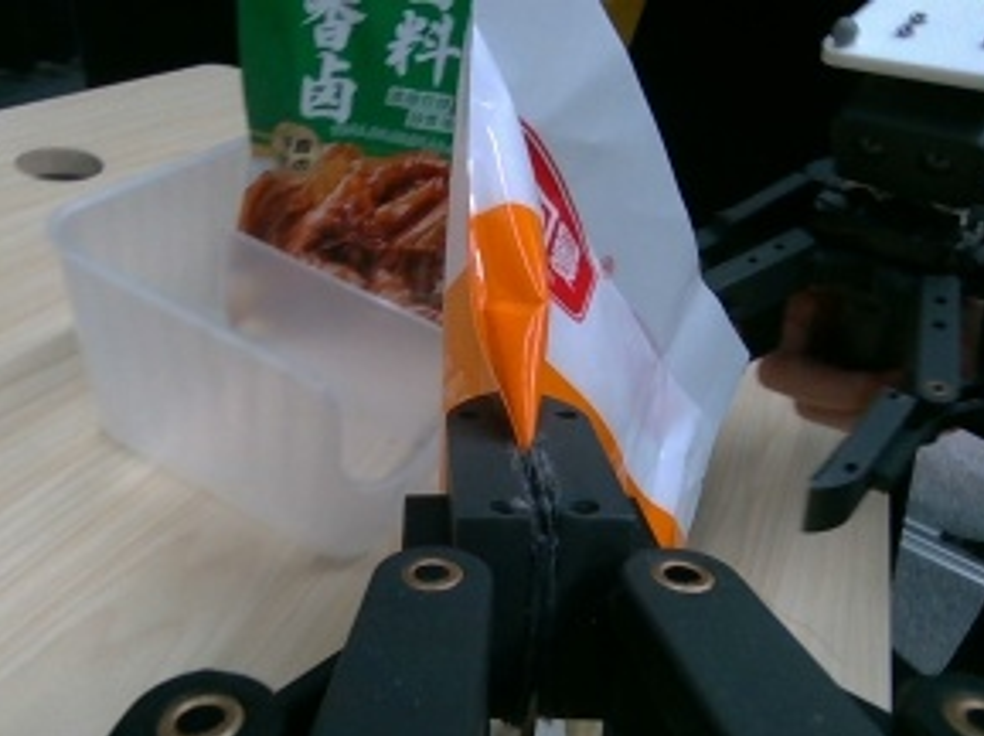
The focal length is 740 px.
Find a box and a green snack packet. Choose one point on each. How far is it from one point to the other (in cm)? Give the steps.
Box: at (263, 373), depth ≈ 22.0 cm
Green snack packet: at (348, 59), depth ≈ 29.3 cm
Gap across the image ≈ 12.9 cm
Depth gap = 29.3 - 22.0 = 7.3 cm
Total distance = √(gap across the image² + depth gap²) = √(12.9² + 7.3²) = 14.8 cm
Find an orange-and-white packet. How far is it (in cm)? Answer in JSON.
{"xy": [587, 325], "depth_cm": 14.3}
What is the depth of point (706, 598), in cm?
6.8
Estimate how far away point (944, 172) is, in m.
0.212
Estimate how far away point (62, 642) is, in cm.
22.9
